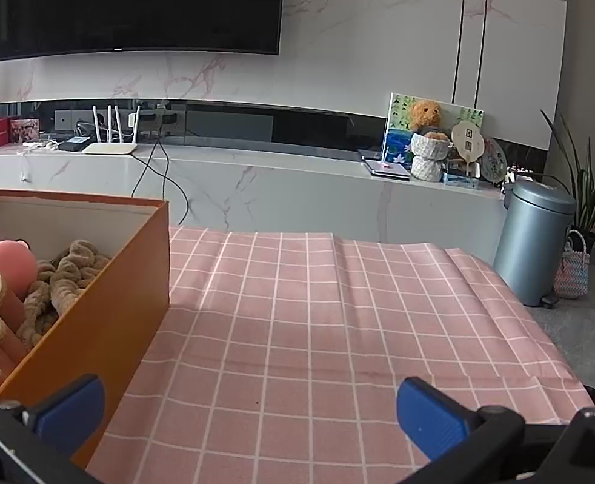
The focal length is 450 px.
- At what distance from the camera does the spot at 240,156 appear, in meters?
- It's about 1.677 m away.
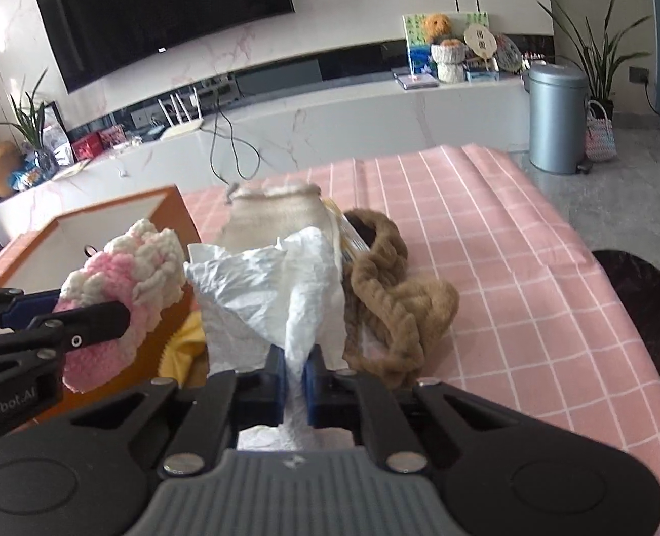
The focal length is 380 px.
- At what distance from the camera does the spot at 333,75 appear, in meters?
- It's about 1.568 m away.
